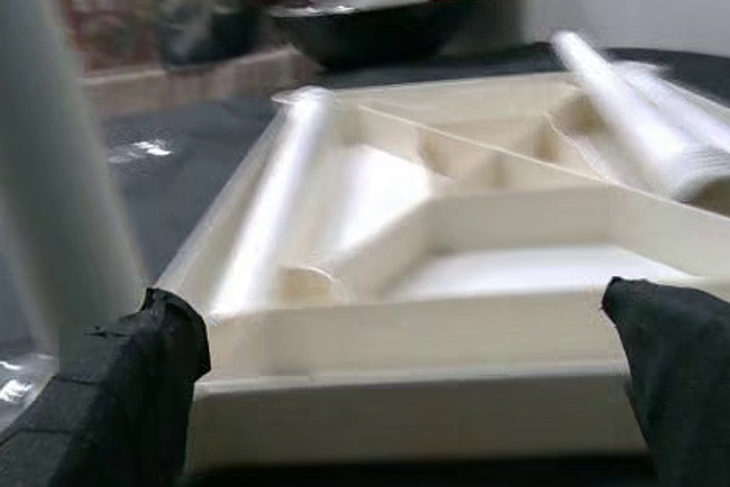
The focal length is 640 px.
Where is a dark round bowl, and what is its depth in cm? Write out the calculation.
Pixel: (339, 36)
Endpoints: (287, 38), (457, 29)
Size in the image = sqrt((457 - 287)^2 + (38 - 29)^2) = 170 px
Actual size: about 23.8 cm
Distance from the camera = focal length * actual size / size in the image = 640 * 23.8 / 170 = 89.6 cm
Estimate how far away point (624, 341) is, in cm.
10.3
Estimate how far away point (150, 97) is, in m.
0.98
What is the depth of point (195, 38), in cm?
99.3
